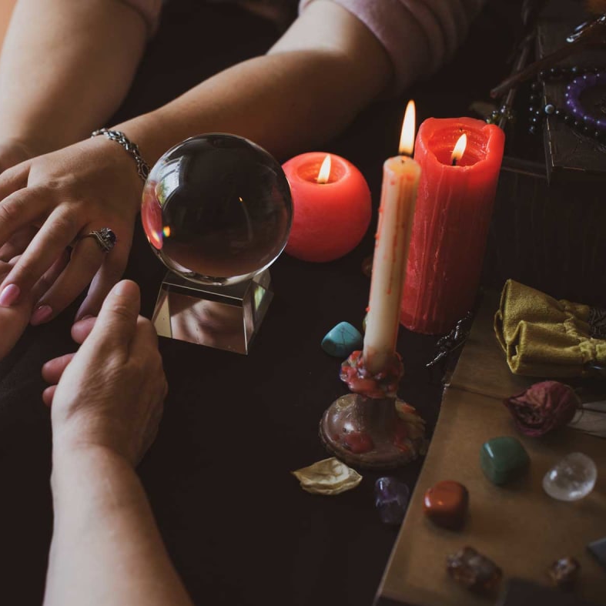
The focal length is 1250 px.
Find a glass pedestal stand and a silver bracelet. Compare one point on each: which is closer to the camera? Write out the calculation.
Glass pedestal stand: at (212, 311), depth ≈ 81.8 cm
Silver bracelet: at (128, 148), depth ≈ 91.5 cm
Depths: 81.8 < 91.5
Answer: glass pedestal stand
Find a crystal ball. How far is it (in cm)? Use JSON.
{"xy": [217, 209], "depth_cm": 73.2}
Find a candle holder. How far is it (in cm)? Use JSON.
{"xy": [373, 418], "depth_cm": 72.9}
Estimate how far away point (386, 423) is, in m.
0.730
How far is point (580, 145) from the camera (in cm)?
77.7
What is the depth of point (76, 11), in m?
1.045
